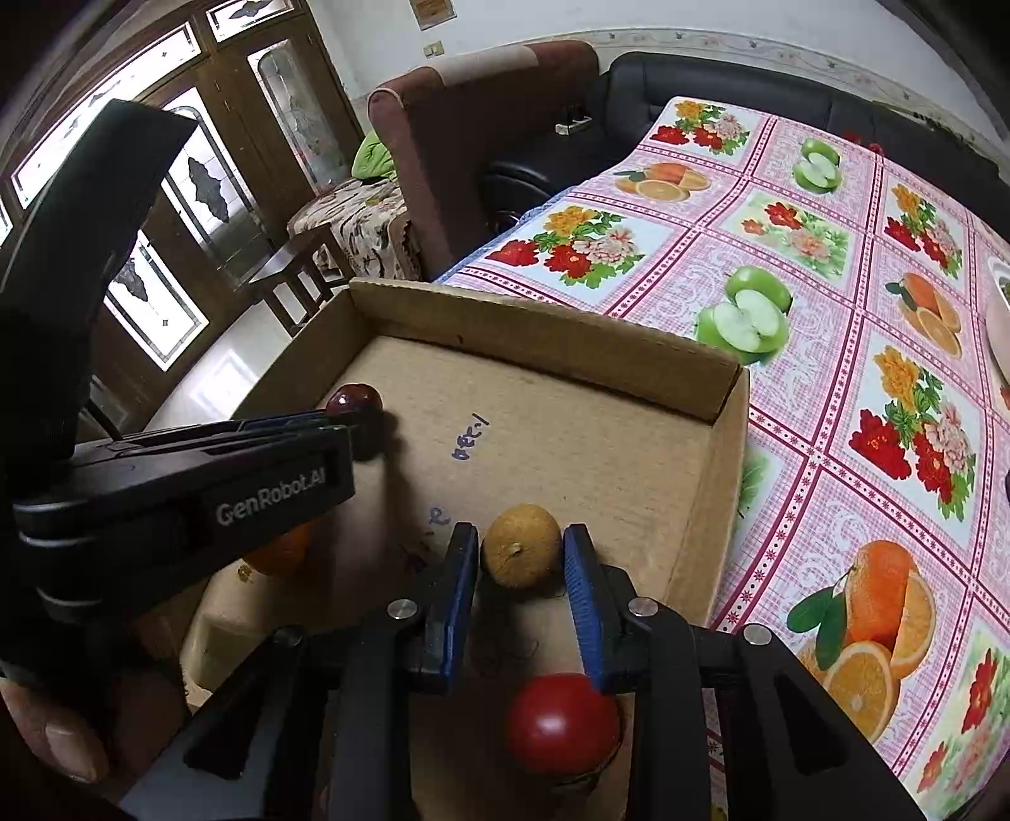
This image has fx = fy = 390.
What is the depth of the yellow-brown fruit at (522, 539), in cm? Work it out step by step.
Real span ≈ 2.7 cm
Edge pixels: (522, 504), (522, 590)
Span in pixels = 590 − 504 = 86 px
Distance = focal length × real span / span in pixels = 390 × 2.7 / 86 = 12.2 cm
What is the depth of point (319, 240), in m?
1.342
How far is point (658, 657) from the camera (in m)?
0.060
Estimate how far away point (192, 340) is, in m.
2.015
